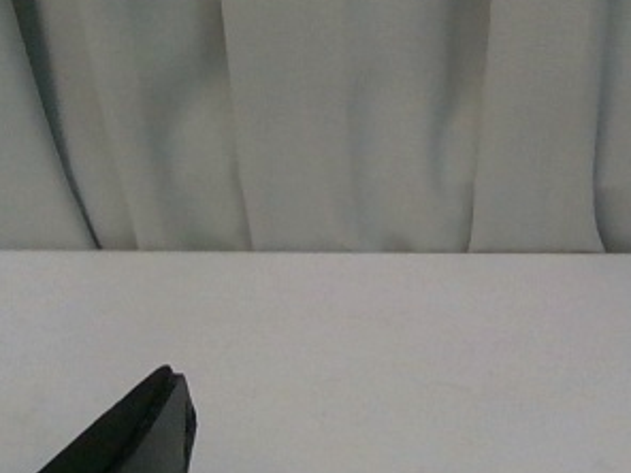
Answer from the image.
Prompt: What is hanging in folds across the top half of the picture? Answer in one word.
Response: Curtain

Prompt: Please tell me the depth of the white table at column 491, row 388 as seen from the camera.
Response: The camera is 45.7 cm from the white table at column 491, row 388.

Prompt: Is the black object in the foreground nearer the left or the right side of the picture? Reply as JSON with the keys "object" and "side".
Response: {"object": "black object", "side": "left"}

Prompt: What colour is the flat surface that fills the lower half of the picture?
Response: The flat surface is white.

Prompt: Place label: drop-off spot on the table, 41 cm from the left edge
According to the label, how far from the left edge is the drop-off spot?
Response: 41 cm

